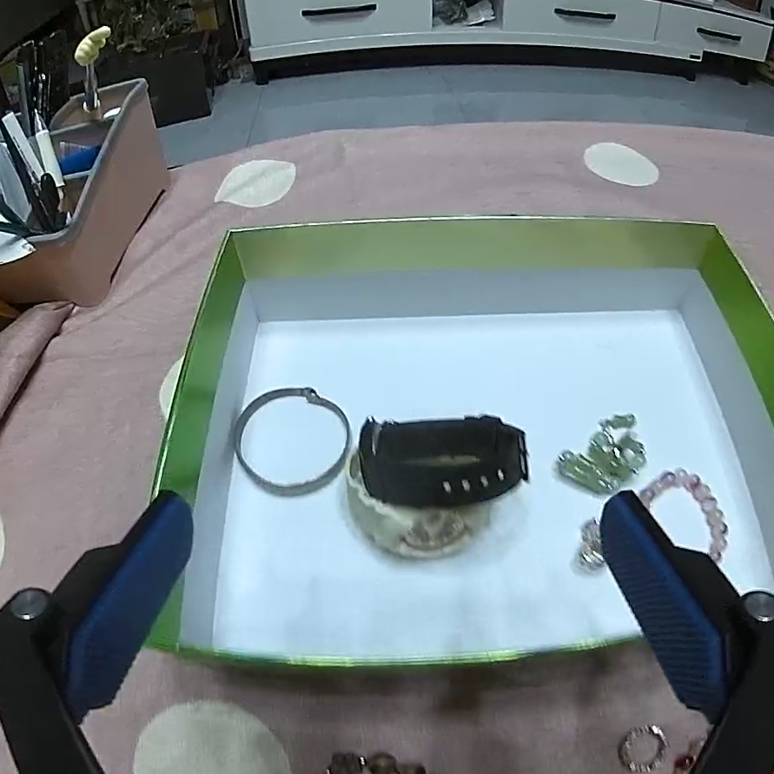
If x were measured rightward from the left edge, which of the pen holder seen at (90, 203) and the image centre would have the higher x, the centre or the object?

the centre

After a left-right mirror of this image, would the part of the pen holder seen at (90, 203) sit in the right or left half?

right

